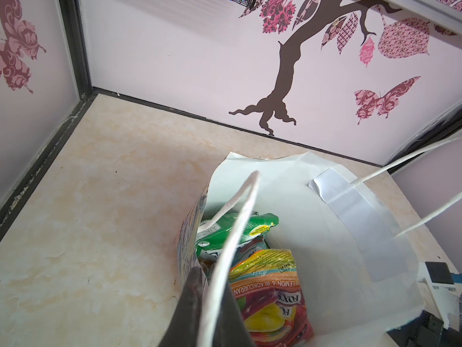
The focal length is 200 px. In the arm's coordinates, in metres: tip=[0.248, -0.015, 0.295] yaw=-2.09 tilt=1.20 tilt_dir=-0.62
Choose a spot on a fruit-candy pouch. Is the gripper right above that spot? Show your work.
Fruit-candy pouch: at (263, 277)
Where the gripper would land: (158, 330)
Error right in the picture ≈ 0.093 m
Error up in the picture ≈ 0.030 m
Picture right, in the arm's axes = (cos(yaw), sin(yaw)) = (cos(-2.09), sin(-2.09)) = (-0.496, -0.868)
Picture up, in the arm's axes = (-sin(yaw), cos(yaw)) = (0.868, -0.496)
Move = error right × picture right + error up × picture up = 0.093 × (-0.496, -0.868) + 0.030 × (0.868, -0.496) = (-0.020, -0.096) m
Target = tip + move = (0.248, -0.015) + (-0.020, -0.096) = (0.228, -0.111) m
Length of the move = √((-0.020)² + (-0.096)²) = 0.098 m
Lined up (within 0.02 m)? 0.098 ≥ 0.02, so no
